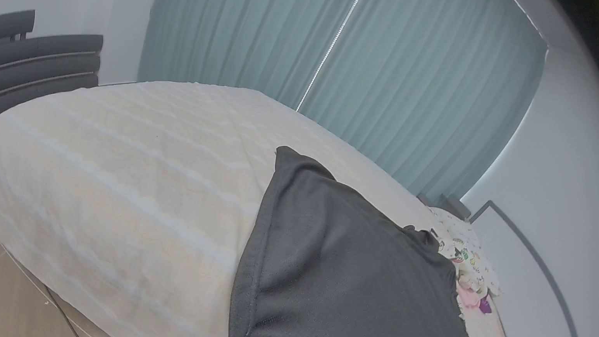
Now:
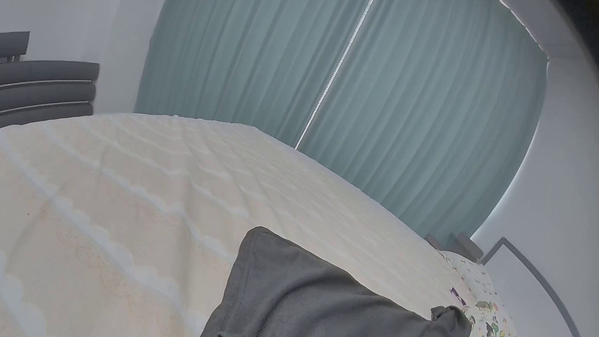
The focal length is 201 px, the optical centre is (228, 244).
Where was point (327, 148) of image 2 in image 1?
[326, 110]
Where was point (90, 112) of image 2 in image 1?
[97, 82]
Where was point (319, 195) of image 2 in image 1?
[317, 146]
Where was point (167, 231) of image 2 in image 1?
[236, 150]
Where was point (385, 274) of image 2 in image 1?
[365, 197]
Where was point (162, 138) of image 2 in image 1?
[200, 101]
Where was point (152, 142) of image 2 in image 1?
[196, 104]
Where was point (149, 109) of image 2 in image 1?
[156, 76]
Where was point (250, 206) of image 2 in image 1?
[272, 145]
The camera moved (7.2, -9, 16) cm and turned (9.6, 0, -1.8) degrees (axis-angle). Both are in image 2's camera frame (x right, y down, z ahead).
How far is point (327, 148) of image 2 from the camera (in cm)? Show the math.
Match in image 1: (326, 110)
Lens distortion: too large to triangulate
Depth ≈ 131.3 cm
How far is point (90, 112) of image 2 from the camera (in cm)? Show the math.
Match in image 1: (97, 82)
Lens distortion: too large to triangulate
Depth ≈ 136.2 cm
